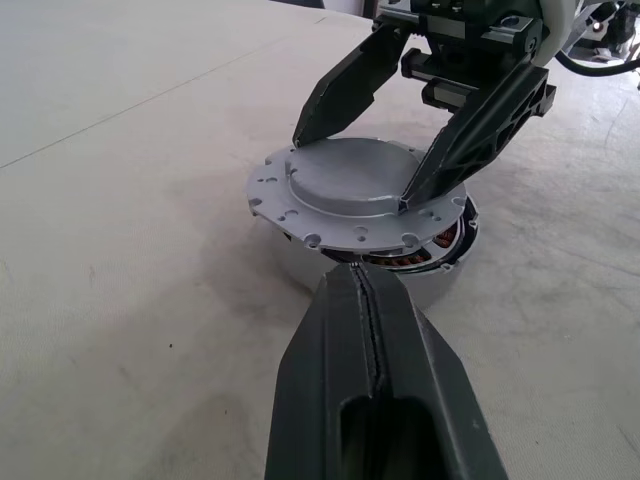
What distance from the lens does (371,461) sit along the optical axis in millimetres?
62

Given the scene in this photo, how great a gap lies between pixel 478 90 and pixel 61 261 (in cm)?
19.3

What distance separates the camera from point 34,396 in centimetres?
13.3

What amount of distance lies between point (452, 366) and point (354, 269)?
31 mm

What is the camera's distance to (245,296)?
0.569ft

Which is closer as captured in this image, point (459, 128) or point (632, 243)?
point (459, 128)

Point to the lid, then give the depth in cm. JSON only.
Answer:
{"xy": [351, 189], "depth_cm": 15.6}

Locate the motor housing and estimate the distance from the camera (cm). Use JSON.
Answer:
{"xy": [439, 263], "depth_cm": 15.6}

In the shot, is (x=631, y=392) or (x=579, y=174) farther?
(x=579, y=174)

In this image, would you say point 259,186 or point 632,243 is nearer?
point 259,186

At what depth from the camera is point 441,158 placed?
0.443ft

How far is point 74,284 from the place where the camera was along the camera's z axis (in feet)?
0.562

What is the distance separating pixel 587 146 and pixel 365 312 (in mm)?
341

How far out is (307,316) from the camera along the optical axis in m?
0.078

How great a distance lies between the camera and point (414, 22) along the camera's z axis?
0.173 metres

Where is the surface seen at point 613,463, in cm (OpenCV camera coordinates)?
(9.8, 7.4, 13.0)

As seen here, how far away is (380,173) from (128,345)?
12.2 centimetres

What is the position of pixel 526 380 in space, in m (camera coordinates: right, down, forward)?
(0.080, 0.054, 0.151)

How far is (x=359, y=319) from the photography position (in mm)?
69
